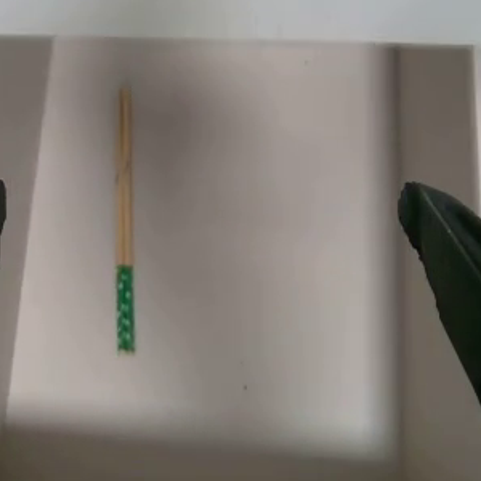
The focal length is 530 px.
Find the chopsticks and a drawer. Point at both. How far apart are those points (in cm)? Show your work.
Chopsticks: at (124, 226), depth ≈ 46.0 cm
Drawer: at (300, 242), depth ≈ 44.1 cm
Gap in the image plane ≈ 15.0 cm
Depth gap = 46.0 - 44.1 = 1.9 cm
Straight-line distance = sqrt(gap in the image plane^2 + depth gap^2) = sqrt(15.0^2 + 1.9^2) = 15.1 cm
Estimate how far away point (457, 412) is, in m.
0.324
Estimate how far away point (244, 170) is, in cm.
45.1
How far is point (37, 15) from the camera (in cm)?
24.1
